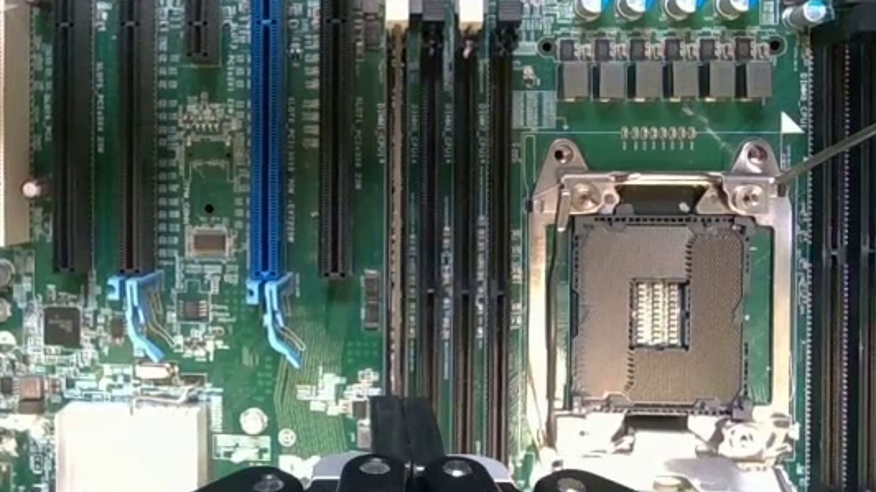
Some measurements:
Would you mind estimating how wide the bare CPU socket is?

4.8 centimetres

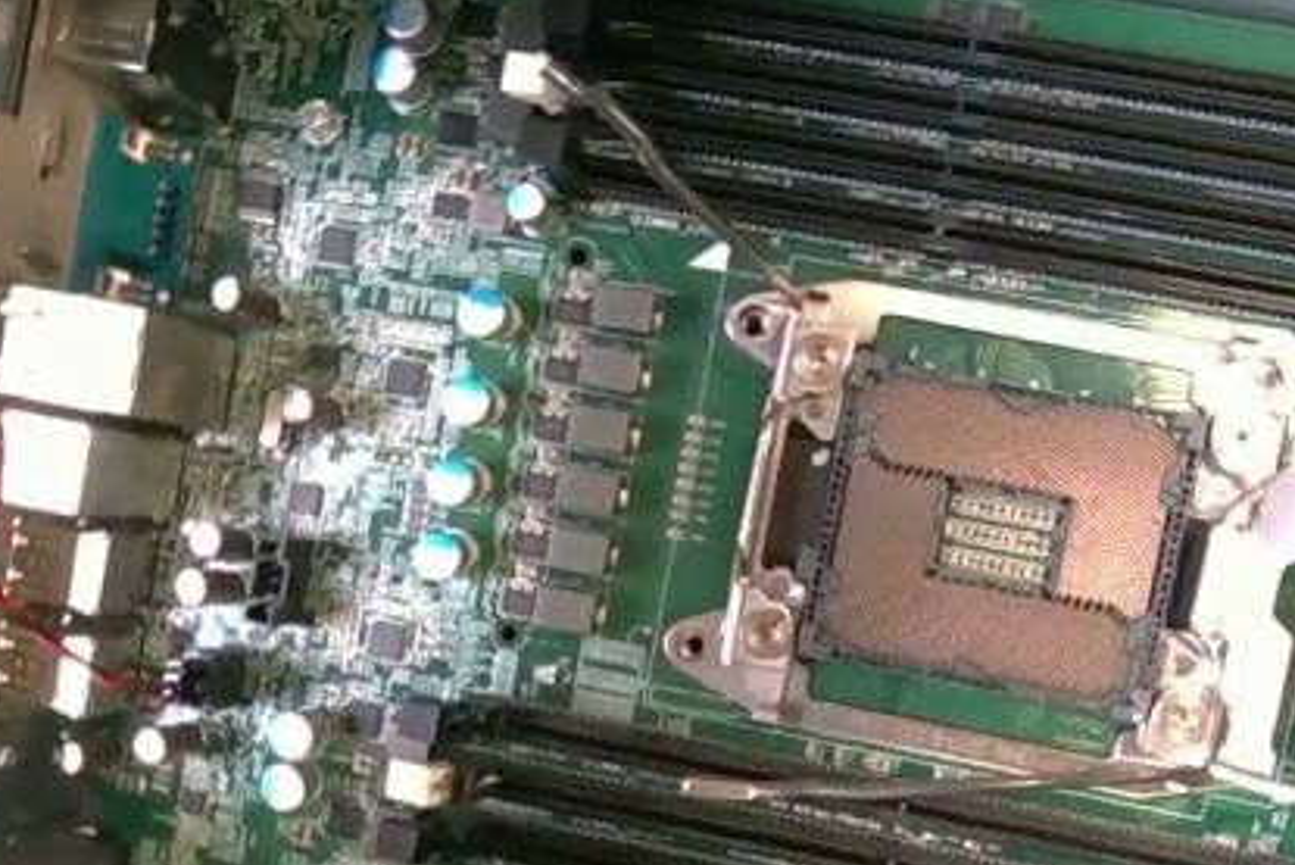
Would you mind estimating how wide the bare square processor socket is?

5.8 centimetres

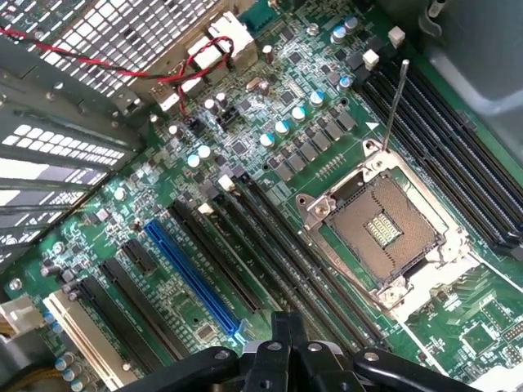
Would you mind estimating how wide the bare processor socket is?

7.9 centimetres

